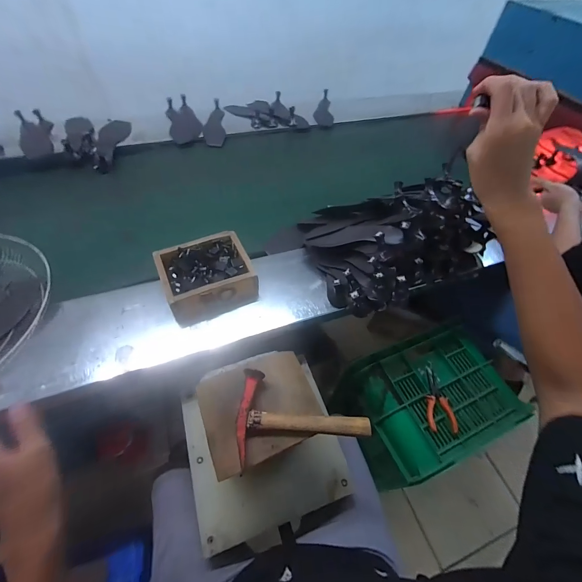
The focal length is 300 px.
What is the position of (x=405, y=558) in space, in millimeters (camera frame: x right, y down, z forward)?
(399, 930, 1054)

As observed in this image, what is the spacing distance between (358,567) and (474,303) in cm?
71.9

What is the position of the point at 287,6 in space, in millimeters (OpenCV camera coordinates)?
(-21, -1669, 1774)

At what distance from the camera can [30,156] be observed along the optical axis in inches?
35.18

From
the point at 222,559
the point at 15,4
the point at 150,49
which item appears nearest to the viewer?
the point at 222,559

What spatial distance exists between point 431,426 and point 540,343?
46.7cm

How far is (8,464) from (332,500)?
48.5 cm

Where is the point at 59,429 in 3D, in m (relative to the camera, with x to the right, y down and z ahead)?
(-0.687, 0.409, 0.896)

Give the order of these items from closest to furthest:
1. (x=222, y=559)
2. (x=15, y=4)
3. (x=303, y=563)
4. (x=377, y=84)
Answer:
(x=303, y=563), (x=222, y=559), (x=15, y=4), (x=377, y=84)

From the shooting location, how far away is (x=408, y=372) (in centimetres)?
82.0

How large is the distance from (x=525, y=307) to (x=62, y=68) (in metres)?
2.166

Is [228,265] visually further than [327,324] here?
No

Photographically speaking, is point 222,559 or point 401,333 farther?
point 401,333

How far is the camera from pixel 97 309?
611 millimetres

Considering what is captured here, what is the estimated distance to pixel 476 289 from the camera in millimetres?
872

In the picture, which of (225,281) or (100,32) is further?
(100,32)

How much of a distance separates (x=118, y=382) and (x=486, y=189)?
1150 millimetres

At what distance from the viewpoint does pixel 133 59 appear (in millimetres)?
1620

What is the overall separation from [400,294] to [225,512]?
0.509 metres

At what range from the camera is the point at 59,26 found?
4.676 ft

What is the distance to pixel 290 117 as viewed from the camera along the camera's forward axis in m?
1.106

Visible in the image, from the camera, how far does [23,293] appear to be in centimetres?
59.9

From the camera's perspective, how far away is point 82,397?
96.3 cm
